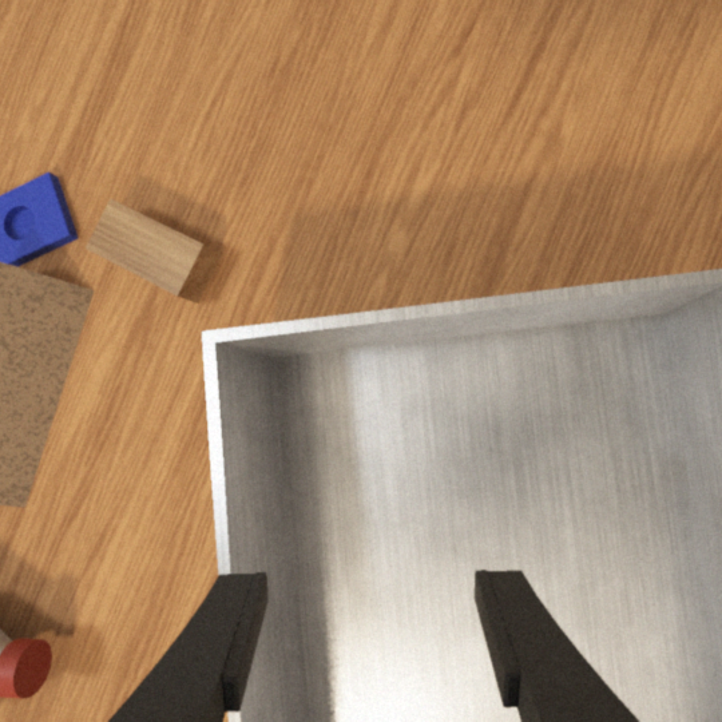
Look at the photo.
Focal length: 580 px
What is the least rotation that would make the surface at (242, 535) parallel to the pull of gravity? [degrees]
0
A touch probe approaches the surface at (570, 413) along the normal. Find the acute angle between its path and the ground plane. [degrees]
90
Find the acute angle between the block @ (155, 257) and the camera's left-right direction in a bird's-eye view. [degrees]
27
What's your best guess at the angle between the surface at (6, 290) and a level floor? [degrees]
44
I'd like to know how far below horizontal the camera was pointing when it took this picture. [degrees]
78
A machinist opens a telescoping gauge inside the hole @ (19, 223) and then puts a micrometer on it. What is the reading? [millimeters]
23
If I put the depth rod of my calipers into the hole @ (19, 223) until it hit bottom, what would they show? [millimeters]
6
